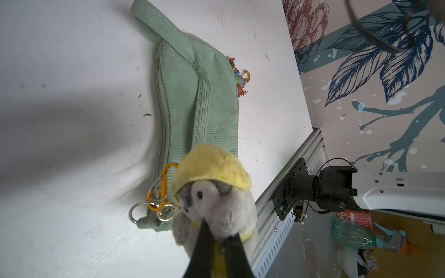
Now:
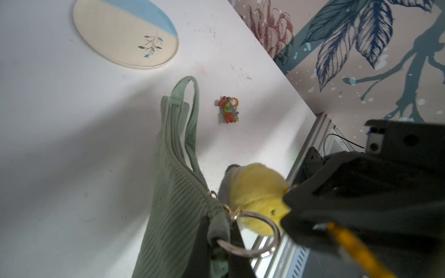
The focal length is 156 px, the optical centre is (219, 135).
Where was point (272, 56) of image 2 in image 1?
[293, 48]
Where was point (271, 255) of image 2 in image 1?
hidden
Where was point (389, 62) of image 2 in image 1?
[403, 102]
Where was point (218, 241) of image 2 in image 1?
moved
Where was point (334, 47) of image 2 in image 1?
[359, 64]
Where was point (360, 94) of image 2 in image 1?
[362, 123]
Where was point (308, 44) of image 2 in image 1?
[334, 51]
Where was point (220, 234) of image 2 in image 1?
moved
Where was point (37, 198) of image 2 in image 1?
out of view
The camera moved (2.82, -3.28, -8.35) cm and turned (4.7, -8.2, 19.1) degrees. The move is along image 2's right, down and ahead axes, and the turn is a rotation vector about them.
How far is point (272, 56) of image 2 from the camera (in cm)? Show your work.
Same point in image 1: (293, 48)
Lens distortion: small, but non-square pixels can throw off triangulation
Depth by eye ≈ 68.8 cm
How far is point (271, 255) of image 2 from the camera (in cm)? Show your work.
Same point in image 1: hidden, so can't triangulate
Depth by eye ≈ 34.3 cm
